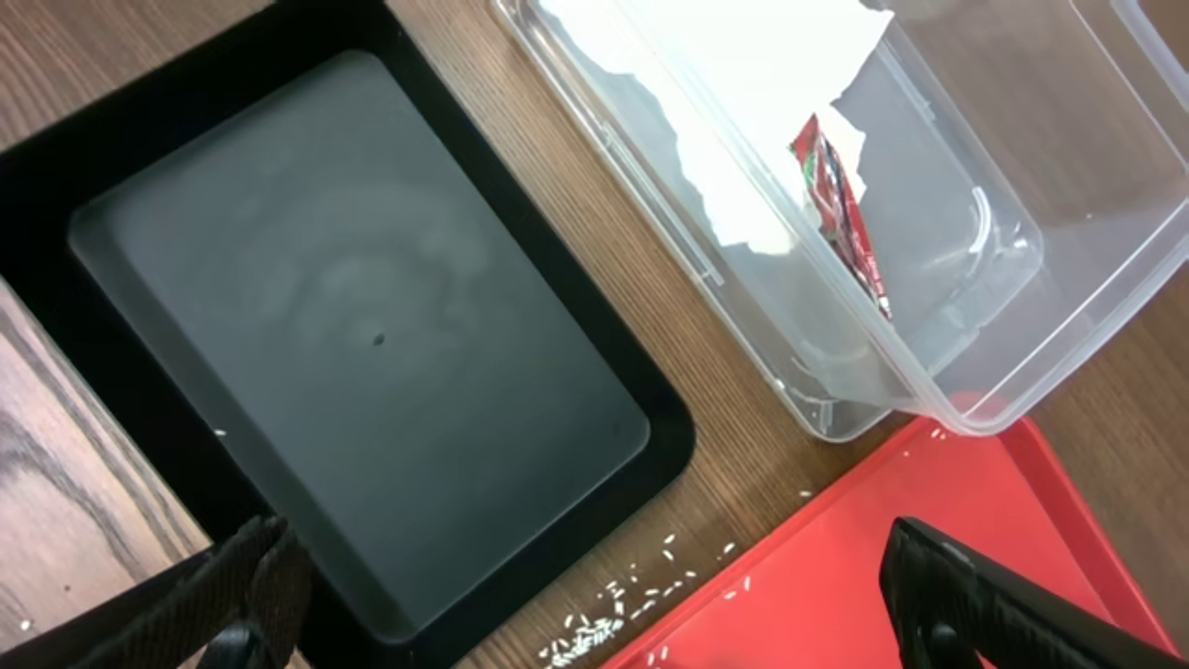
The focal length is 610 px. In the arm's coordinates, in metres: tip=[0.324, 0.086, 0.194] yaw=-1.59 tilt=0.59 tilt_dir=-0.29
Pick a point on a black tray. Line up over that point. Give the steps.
Black tray: at (300, 129)
Going straight down, the gripper lands at: (517, 449)
Offset right in the image: about -0.109 m
Offset up in the image: about 0.153 m
Image right, in the arm's axes = (cos(yaw), sin(yaw)) = (cos(-1.59), sin(-1.59)) = (-0.019, -1.000)
Image up, in the arm's axes = (-sin(yaw), cos(yaw)) = (1.000, -0.019)
Move = offset right * image right + offset up * image up = -0.109 * (-0.019, -1.000) + 0.153 * (1.000, -0.019) = (0.155, 0.106) m
Target = tip + move = (0.324, 0.086) + (0.155, 0.106) = (0.479, 0.192) m
Distance to move = sqrt(0.155^2 + 0.106^2) = 0.188 m
Lined up already (within 0.02 m)? 0.188 >= 0.02, so no
